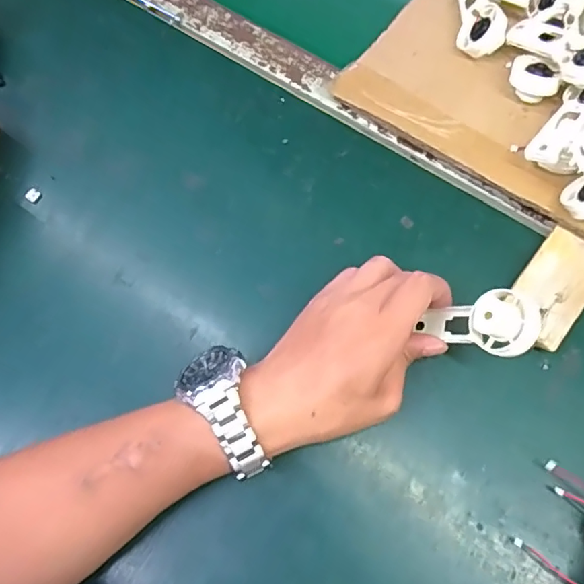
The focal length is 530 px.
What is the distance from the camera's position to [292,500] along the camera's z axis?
1.188ft

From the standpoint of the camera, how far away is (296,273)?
0.41 m

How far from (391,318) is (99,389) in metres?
0.23

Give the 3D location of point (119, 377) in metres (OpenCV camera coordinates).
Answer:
(-0.133, 0.066, 0.411)

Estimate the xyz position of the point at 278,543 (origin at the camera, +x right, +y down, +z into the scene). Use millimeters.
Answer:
(-9, 168, 356)

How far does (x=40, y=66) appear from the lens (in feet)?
1.57

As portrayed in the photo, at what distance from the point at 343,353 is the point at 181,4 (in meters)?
0.39

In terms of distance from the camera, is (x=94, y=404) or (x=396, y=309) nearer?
(x=396, y=309)

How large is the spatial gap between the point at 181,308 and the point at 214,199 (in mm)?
93

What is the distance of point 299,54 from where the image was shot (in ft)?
1.60

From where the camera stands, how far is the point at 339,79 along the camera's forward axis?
45.6cm

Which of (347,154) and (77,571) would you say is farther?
(347,154)

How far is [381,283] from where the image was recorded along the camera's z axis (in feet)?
1.15

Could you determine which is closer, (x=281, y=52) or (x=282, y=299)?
(x=282, y=299)

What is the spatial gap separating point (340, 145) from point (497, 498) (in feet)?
0.97

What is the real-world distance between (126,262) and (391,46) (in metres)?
0.30

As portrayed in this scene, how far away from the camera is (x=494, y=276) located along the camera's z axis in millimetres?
402

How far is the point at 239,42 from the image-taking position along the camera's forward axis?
0.49 meters

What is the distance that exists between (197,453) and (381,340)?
0.13 m

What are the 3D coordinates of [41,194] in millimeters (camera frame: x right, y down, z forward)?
(-211, -82, 449)

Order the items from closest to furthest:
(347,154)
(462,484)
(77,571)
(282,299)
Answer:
1. (77,571)
2. (462,484)
3. (282,299)
4. (347,154)

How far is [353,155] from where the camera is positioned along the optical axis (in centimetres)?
44.7

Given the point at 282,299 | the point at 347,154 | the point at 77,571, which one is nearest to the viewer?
the point at 77,571
